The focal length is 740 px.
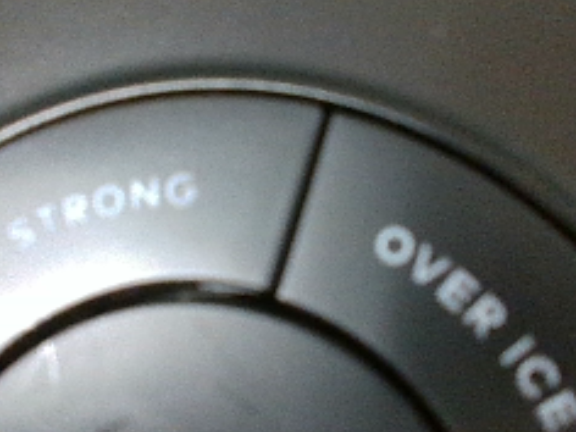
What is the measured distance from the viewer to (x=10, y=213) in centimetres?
5.2

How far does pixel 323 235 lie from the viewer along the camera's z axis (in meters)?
0.048

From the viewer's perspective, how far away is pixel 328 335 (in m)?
0.047

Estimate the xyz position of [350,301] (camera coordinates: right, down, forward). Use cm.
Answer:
(0.4, 0.5, 4.7)

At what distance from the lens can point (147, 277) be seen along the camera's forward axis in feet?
0.162

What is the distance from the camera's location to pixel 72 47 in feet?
0.176

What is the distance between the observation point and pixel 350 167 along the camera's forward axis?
4.8 cm

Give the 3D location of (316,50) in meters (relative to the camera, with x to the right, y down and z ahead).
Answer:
(0.002, -0.011, 0.050)

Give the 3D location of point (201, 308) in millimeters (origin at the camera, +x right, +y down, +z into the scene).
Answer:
(-6, 6, 48)

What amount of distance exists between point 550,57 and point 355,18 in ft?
0.042

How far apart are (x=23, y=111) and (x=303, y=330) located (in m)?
0.026

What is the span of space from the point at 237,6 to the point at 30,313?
25 millimetres

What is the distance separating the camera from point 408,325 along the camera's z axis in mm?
46

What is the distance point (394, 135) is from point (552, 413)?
0.019m

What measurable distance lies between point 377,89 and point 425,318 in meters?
0.015

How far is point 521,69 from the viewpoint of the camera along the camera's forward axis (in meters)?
0.048

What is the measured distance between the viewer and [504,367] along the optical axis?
45 mm
